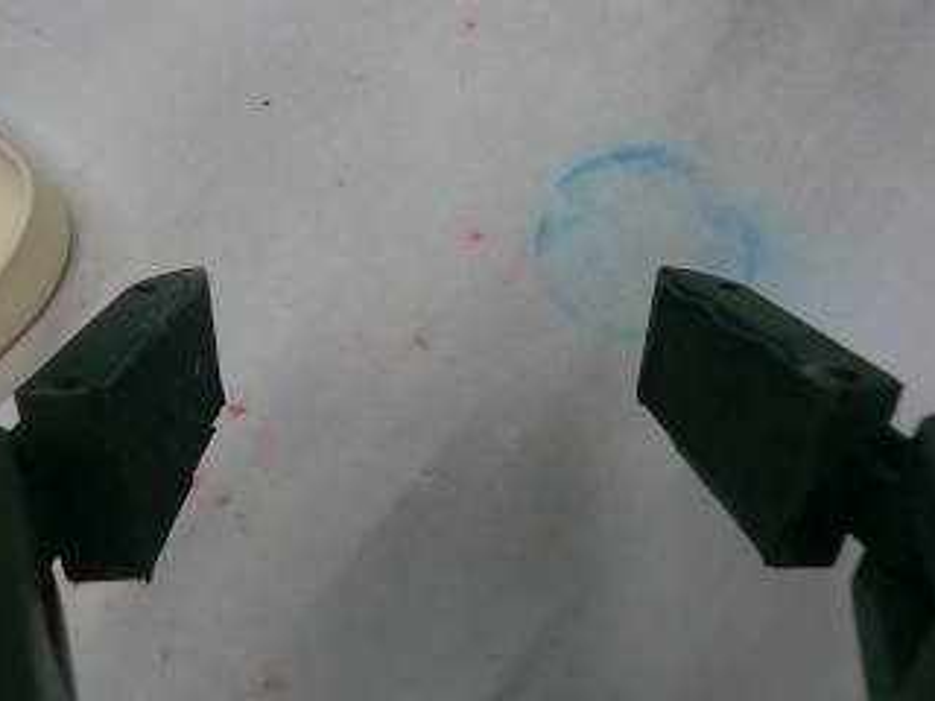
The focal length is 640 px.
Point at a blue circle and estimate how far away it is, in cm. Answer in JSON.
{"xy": [641, 214], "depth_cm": 14.1}
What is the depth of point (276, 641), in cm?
12.4
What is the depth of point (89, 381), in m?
0.07
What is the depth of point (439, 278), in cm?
14.8
